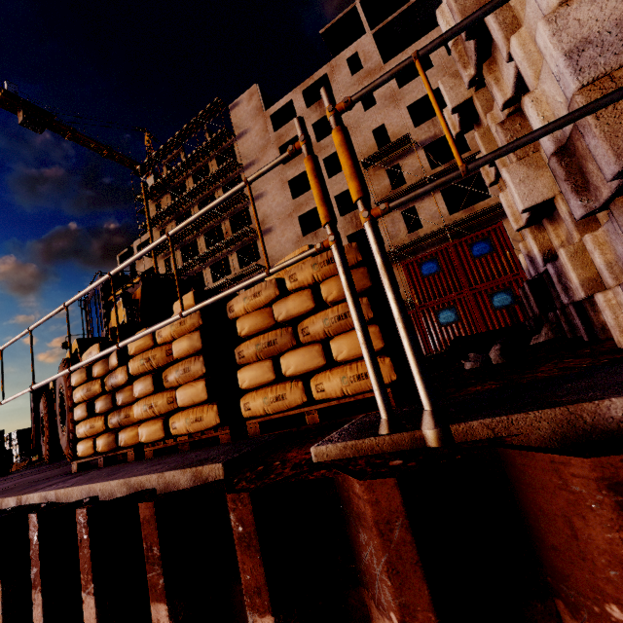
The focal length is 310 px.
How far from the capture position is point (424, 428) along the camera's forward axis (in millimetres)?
1011

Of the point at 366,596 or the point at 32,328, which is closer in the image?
the point at 366,596

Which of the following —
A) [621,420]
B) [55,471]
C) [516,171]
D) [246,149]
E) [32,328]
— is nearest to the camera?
[621,420]

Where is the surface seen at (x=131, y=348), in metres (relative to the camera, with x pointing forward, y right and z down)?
(2.96, -1.70, 0.36)

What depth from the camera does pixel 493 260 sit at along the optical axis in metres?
14.6

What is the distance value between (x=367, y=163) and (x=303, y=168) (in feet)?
22.9

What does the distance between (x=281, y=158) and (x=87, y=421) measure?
3.74 meters

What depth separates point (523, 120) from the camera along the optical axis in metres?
2.42

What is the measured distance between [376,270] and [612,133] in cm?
147

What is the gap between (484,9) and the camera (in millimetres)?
1058

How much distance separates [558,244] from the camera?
2.63m

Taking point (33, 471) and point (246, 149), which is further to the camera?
point (246, 149)

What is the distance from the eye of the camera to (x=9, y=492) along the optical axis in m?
2.96

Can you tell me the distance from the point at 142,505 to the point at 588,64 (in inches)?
99.0

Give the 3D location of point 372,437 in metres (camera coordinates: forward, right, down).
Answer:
(1.10, 0.21, 0.44)

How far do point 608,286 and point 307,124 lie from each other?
109 feet

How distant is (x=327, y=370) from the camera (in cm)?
216

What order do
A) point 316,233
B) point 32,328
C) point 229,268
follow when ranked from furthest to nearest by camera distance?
point 229,268
point 316,233
point 32,328

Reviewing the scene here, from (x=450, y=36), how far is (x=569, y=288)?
7.57ft

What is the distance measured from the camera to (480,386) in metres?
1.95

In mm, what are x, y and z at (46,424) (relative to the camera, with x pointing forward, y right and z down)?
(8008, -6819, 2915)

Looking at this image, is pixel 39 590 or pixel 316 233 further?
pixel 316 233

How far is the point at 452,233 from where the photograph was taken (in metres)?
22.8
